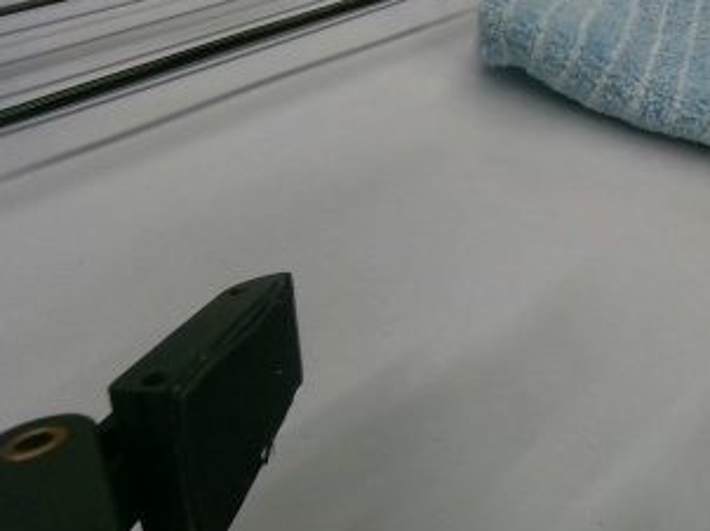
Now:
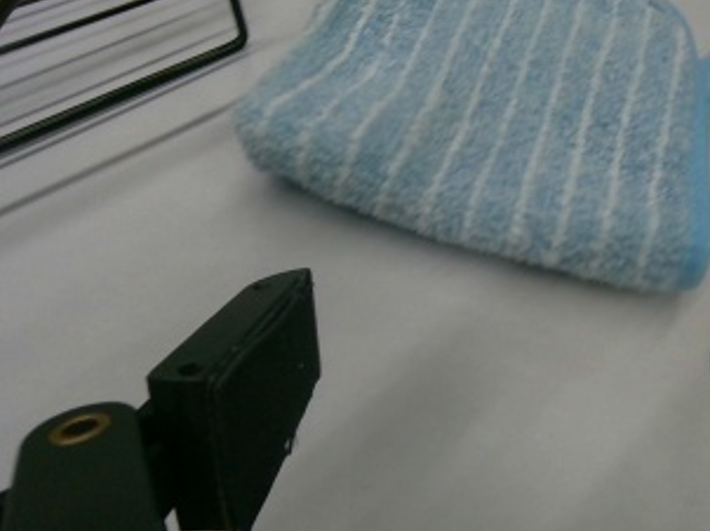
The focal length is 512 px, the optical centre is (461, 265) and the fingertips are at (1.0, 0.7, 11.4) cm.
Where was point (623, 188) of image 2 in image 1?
out of view
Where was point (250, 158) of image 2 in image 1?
[488, 41]
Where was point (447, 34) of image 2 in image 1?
out of view
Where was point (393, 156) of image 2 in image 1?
[614, 46]
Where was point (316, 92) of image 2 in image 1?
out of view
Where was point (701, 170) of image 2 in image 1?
out of view
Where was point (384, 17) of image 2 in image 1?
out of view
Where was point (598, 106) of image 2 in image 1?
out of view
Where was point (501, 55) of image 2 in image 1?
out of view
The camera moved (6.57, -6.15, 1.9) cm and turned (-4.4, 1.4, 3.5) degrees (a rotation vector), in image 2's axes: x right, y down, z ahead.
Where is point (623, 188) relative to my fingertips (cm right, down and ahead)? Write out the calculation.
In image 1: out of view, so can't triangulate
Estimated depth ≈ 15.9 cm
Right of the camera = (x − centre x) × depth ÷ focal length = (623 − 461) × 15.9 ÷ 512 = 5.0 cm
Down from the camera = (y − centre y) × depth ÷ focal length = (188 − 265) × 15.9 ÷ 512 = -2.4 cm
From the fingertips = (right, down, depth) − fingertips = (5.0, -2.4, 15.9) − (1.0, 0.7, 11.4) = (4.0, -3.1, 4.5) cm
Would closing now pinch that exact spot? no
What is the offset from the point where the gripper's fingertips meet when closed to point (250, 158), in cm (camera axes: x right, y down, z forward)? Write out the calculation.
In image 1: (488, 41)
Lens distortion: small
With the camera's turn undone = (488, 41) rotated by (4.4, -1.4, -3.5) degrees = (461, -8)
Shift in x = 461 − 250 = 211 px
Pixels from centre = 461 − 461 = 0 px
Depth = (focal length × move right − pixels from centre × move ahead) ÷ shift = (512 × 6.57 − 0 × 1.9) ÷ 211 = (3363.84 − 0) ÷ 211 = 3363.84 ÷ 211 = 15.9 cm
Right of the camera = (x − centre x) × depth ÷ focal length = (250 − 461) × 15.9 ÷ 512 = -6.6 cm
Down from the camera = (y − centre y) × depth ÷ focal length = (158 − 265) × 15.9 ÷ 512 = -3.3 cm
From the fingertips = (right, down, depth) − fingertips = (-6.6, -3.3, 15.9) − (1.0, 0.7, 11.4) = (-7.6, -4.0, 4.5) cm
Would closing now pinch that exact spot? no
